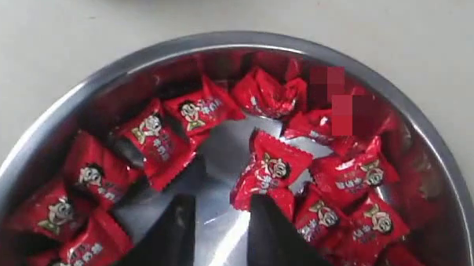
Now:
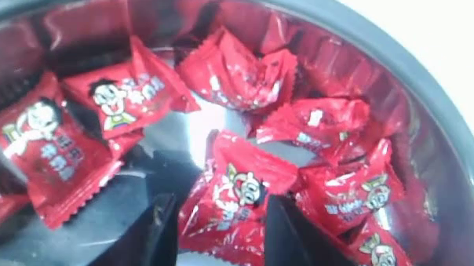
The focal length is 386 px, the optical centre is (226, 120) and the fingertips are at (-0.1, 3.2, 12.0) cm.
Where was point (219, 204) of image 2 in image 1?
[259, 178]
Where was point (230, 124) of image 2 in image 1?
[267, 127]
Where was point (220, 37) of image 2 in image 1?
[255, 72]
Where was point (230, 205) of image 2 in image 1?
[266, 178]
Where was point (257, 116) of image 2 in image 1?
[285, 122]
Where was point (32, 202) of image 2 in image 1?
[146, 174]
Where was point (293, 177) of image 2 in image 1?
[309, 162]
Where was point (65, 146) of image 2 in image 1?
[165, 140]
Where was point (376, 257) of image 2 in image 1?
[375, 220]
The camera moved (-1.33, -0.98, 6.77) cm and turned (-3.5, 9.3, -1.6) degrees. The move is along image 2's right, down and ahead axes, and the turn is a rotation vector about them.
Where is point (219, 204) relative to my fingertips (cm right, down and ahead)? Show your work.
In image 1: (259, 178)
Lens distortion: small
Without the rotation = (259, 178) rotated by (3.5, -9.3, 1.6) degrees = (195, 154)
Disparity in y = 154 - 204 = -50 px
Pixels from centre = 154 - 120 = 34 px
Depth = (focal length × move down - pixels from centre × move ahead) / disparity = (386 × (-0.98) - 34 × 6.77) / (-50) = (-378.28 - 230.18) / (-50) = -608.46 / (-50) = 12.2 cm
Right of the camera = (x - centre x) × depth / focal length = (219 - 226) × 12.2 / 386 = -0.2 cm
Down from the camera = (y - centre y) × depth / focal length = (204 - 120) × 12.2 / 386 = 2.7 cm
Offset = (right, down, depth) - fingertips = (-0.2, 2.7, 12.2) - (-0.1, 3.2, 12.0) = (-0.1, -0.5, 0.2) cm
Between the fingers? yes
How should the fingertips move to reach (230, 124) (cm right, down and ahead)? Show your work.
In image 1: (267, 127)
Lens distortion: small
Without the rotation = (267, 127) rotated by (3.5, -9.3, 1.6) degrees = (204, 104)
Disparity in x = 204 - 230 = -26 px
Pixels from centre = 204 - 226 = -22 px
Depth = (focal length × move right - pixels from centre × move ahead) / disparity = (386 × (-1.33) - (-22) × 6.77) / (-26) = (-513.38 - (-148.94)) / (-26) = -364.44 / (-26) = 14.0 cm
Right of the camera = (x - centre x) × depth / focal length = (230 - 226) × 14.0 / 386 = 0.1 cm
Down from the camera = (y - centre y) × depth / focal length = (124 - 120) × 14.0 / 386 = 0.1 cm
Offset = (right, down, depth) - fingertips = (0.1, 0.1, 14.0) - (-0.1, 3.2, 12.0) = (0.2, -3.1, 2.0) cm
Between the fingers? no
